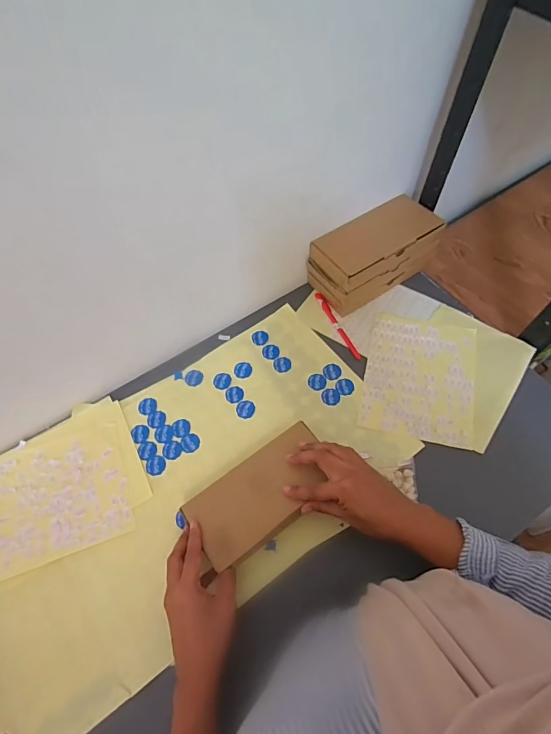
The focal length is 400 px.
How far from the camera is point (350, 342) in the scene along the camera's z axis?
640 mm

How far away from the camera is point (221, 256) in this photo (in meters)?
0.636

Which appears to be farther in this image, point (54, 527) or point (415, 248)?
point (415, 248)

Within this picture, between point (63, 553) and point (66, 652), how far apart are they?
4.19 inches

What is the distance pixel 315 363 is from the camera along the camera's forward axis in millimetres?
630

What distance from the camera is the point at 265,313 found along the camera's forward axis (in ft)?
2.226

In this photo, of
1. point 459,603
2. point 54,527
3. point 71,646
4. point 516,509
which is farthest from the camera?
point 516,509

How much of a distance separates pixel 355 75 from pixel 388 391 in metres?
0.436

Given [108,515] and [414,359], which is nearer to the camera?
[108,515]

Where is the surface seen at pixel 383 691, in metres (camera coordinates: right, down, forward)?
(0.061, 0.184, 0.226)

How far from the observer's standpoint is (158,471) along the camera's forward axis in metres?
0.555

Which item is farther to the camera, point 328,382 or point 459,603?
point 328,382

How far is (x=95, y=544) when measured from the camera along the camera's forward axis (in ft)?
1.663

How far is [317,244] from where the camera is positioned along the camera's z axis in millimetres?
622

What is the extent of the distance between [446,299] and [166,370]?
491mm

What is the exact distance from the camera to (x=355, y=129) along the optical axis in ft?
1.904

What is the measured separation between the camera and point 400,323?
654mm

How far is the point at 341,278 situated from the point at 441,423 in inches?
10.07

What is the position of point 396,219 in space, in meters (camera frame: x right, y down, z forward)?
(0.174, -0.212, 0.576)

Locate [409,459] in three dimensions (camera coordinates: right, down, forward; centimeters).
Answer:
(18.3, 12.6, 54.5)

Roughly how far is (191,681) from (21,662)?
0.226 metres

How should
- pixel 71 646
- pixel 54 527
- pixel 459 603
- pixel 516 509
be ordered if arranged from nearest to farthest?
pixel 459 603 < pixel 71 646 < pixel 54 527 < pixel 516 509

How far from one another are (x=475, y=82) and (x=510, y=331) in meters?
0.365
